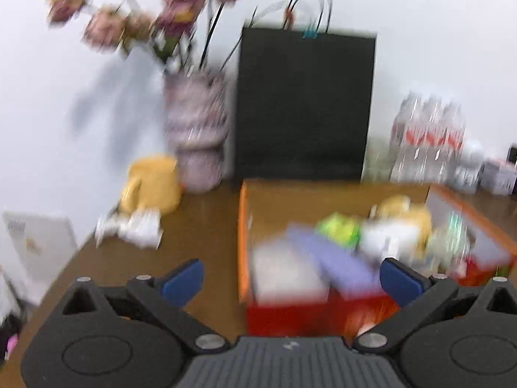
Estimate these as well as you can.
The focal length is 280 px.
140mm wide hole, the tall black paper bag pass or not
nope
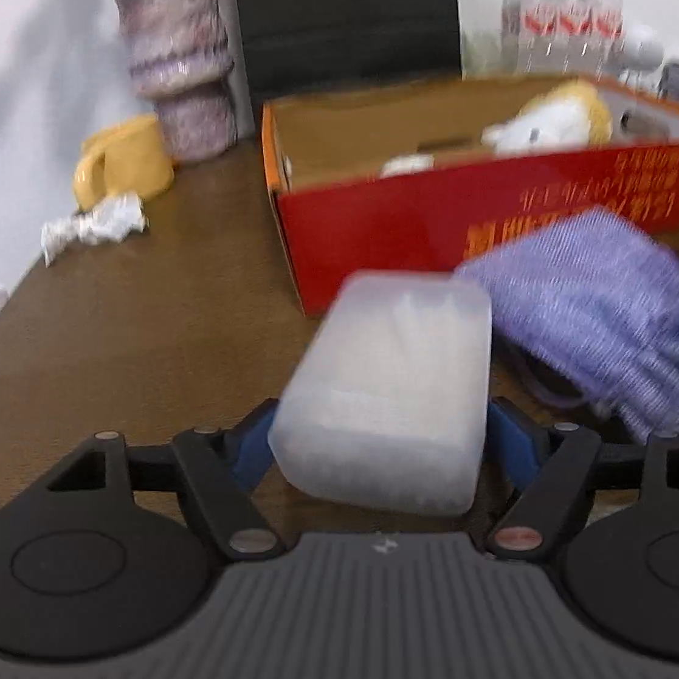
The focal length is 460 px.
100mm wide hole, the frosted plastic box pass or not
yep
